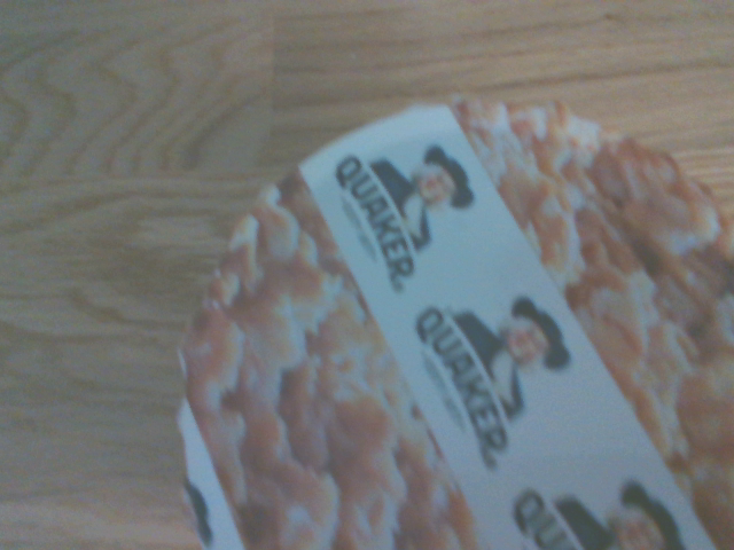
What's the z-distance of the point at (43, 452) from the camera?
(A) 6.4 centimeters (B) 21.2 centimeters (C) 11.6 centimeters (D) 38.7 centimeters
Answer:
(B) 21.2 centimeters
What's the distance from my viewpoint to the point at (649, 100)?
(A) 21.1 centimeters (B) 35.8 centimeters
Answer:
(A) 21.1 centimeters
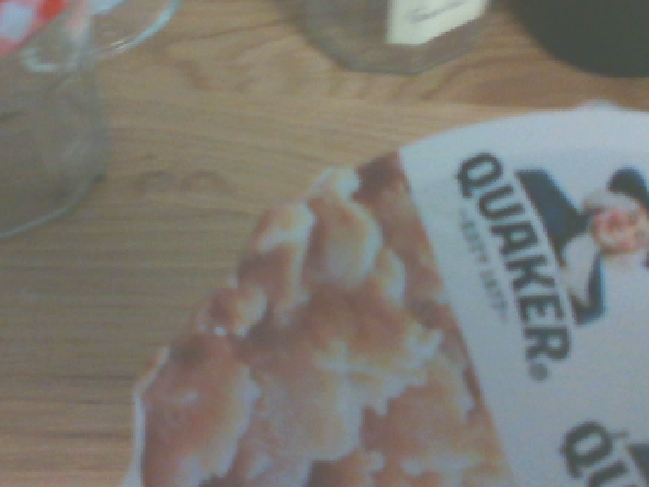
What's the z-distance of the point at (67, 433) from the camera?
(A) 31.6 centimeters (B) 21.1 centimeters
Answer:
(A) 31.6 centimeters
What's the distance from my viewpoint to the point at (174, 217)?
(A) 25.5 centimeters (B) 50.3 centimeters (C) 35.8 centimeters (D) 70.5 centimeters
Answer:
(C) 35.8 centimeters
